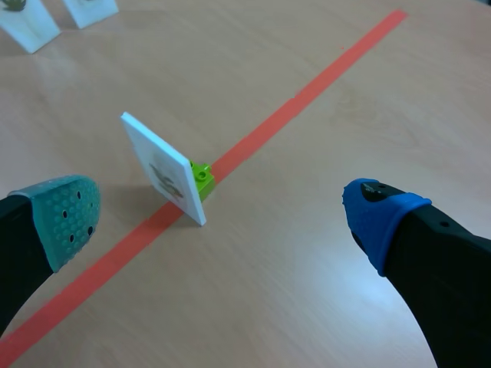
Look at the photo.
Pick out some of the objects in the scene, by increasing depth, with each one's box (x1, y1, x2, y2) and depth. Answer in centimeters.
white square card: [121, 113, 206, 225], 22.0 cm
red tape strip: [0, 10, 407, 368], 22.7 cm
green toy block: [189, 161, 216, 202], 27.6 cm
white square card: [0, 0, 60, 54], 35.7 cm

